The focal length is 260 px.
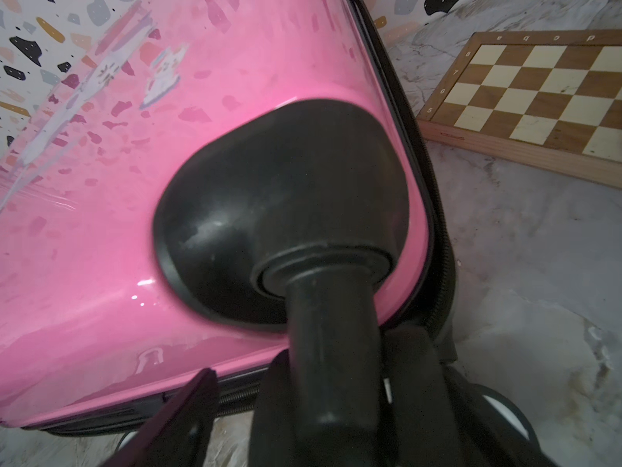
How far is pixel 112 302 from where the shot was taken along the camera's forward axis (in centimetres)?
11.0

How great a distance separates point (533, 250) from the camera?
0.660ft

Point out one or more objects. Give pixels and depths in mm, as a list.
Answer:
- wooden chessboard [546, 93]: 211 mm

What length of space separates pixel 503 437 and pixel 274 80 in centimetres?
11.7

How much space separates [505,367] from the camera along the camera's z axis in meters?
0.183

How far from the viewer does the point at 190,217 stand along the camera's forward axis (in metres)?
0.077

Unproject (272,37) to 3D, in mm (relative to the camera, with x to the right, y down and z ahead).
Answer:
(-14, -70, 100)

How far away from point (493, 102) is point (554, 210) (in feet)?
0.350

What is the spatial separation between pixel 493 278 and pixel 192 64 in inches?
9.79

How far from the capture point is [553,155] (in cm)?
19.9

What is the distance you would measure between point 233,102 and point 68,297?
0.352 feet

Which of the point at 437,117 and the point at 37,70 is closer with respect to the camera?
the point at 437,117

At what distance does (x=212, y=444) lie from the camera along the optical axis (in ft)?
0.950

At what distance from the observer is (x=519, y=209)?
0.713 ft

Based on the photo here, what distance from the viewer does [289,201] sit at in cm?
6.8

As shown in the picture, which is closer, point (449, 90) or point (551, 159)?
point (551, 159)

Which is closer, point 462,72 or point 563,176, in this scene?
point 563,176

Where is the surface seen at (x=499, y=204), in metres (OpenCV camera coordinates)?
(0.173, -0.024, 0.227)
